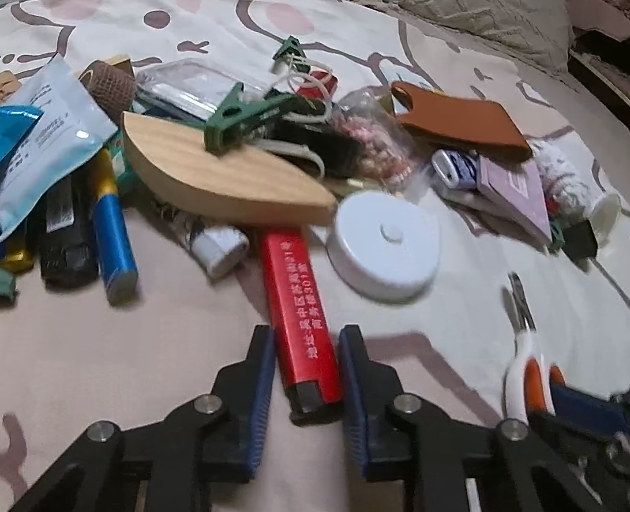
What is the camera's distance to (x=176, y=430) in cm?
7.0

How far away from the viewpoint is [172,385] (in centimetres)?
10.2

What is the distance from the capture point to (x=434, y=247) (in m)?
0.153

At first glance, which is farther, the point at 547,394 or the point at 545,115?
the point at 545,115

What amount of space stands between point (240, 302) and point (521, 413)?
0.127m

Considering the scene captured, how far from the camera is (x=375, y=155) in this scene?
178 millimetres

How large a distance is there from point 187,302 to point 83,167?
3.17 inches

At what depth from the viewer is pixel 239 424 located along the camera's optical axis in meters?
0.078

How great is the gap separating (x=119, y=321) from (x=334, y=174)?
4.46 inches

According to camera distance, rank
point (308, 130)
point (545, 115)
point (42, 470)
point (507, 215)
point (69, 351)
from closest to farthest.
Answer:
point (42, 470)
point (69, 351)
point (308, 130)
point (507, 215)
point (545, 115)

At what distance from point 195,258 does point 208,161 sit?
3.7cm

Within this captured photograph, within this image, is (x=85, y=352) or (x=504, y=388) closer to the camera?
(x=85, y=352)

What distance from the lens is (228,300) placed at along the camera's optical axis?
125 mm

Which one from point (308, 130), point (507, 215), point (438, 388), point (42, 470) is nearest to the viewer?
point (42, 470)

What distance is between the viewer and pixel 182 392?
0.101 metres

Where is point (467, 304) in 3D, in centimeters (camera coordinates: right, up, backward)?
(7.0, -2.3, -15.2)

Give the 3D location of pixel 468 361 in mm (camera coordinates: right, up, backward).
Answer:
(64, -44, -133)

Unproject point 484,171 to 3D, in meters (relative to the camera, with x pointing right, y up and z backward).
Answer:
(0.101, 0.049, -0.189)

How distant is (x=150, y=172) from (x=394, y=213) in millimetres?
105

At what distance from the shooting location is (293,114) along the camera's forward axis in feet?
0.529

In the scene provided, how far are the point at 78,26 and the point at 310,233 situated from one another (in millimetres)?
289

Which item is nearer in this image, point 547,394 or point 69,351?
point 69,351

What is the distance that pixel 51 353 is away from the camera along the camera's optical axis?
0.307 ft
